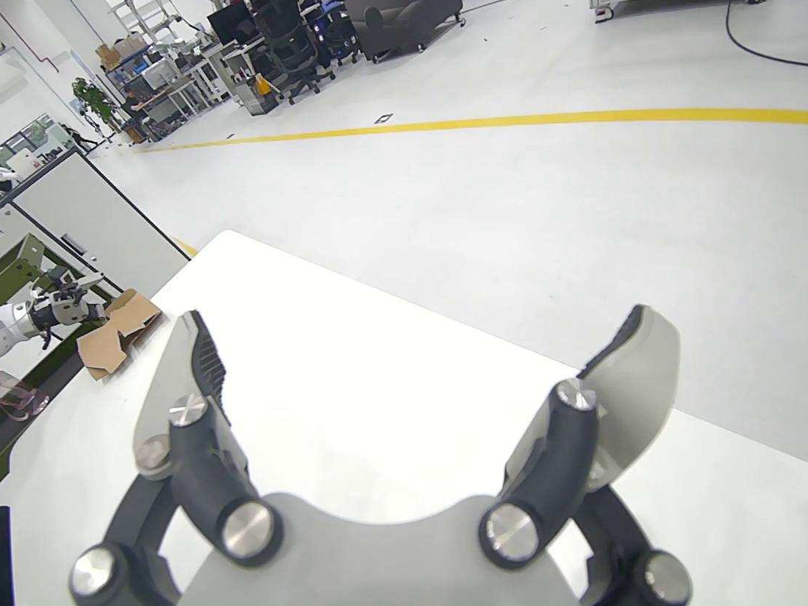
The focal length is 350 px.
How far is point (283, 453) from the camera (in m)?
0.359
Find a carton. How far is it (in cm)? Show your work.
Location: (118, 332)
Edge pixels: (86, 368), (147, 299)
Span in pixels = √((147 − 86)² + (368 − 299)²) = 92 px
Actual span ≈ 14.8 cm
Depth = focal length × actual span / span in pixels = 350 × 14.8 / 92 = 56.3 cm
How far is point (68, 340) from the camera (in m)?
1.143
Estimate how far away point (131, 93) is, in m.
4.034
